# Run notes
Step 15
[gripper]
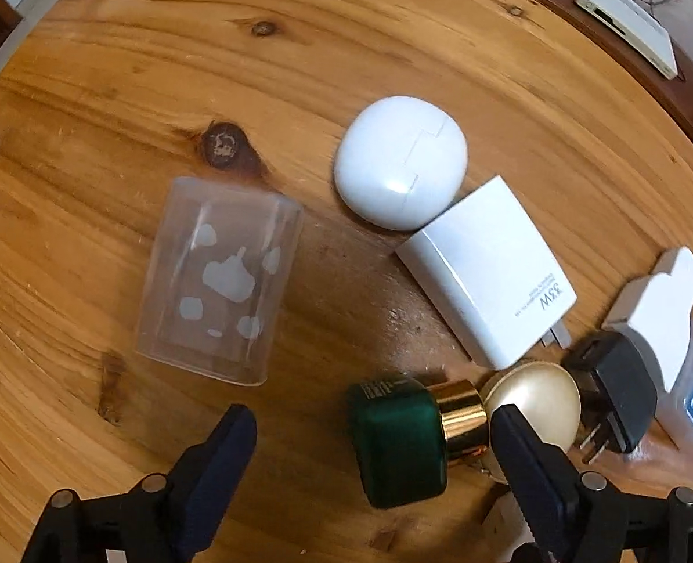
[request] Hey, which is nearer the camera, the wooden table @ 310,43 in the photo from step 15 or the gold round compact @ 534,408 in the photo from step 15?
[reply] The gold round compact, it seems.
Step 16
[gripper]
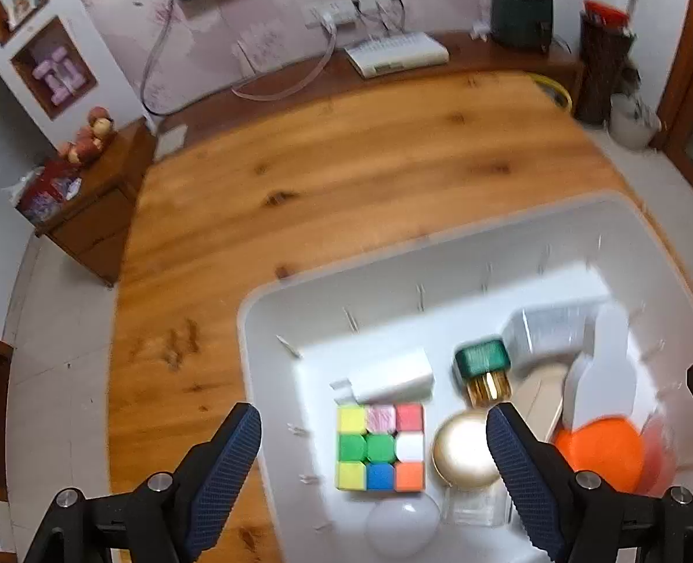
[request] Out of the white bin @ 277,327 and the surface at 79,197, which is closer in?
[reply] The white bin @ 277,327 is the nearer one.
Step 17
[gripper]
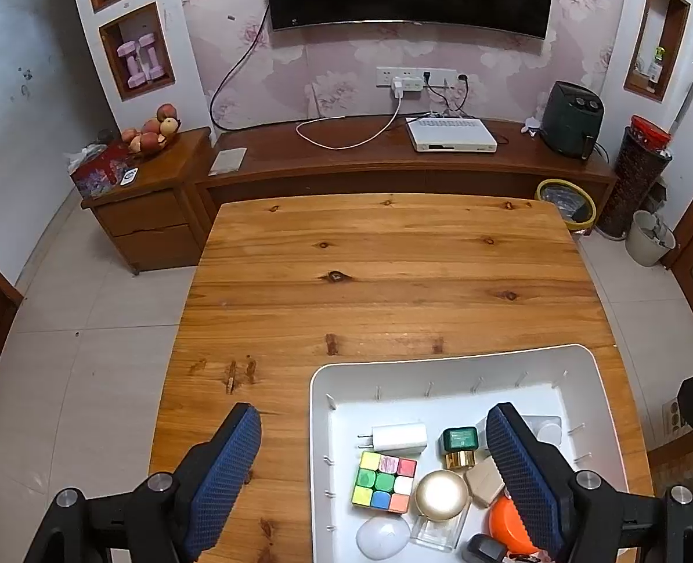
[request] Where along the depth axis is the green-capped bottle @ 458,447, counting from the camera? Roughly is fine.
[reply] It's 32 centimetres away.
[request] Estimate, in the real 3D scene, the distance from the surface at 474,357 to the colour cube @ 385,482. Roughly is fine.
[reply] 15 centimetres or so.
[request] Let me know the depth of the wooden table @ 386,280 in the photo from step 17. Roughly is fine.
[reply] Roughly 51 centimetres.
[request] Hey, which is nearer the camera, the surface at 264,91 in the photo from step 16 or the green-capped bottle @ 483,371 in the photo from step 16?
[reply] The green-capped bottle @ 483,371 in the photo from step 16 is the nearer one.
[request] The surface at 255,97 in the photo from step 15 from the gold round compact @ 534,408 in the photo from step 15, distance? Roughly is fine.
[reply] That's roughly 17 centimetres.
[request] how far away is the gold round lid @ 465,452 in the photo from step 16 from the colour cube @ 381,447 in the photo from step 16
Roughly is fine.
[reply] Looks like 5 centimetres.
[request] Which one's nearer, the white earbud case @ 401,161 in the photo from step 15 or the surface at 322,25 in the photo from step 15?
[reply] Should be the white earbud case @ 401,161 in the photo from step 15.
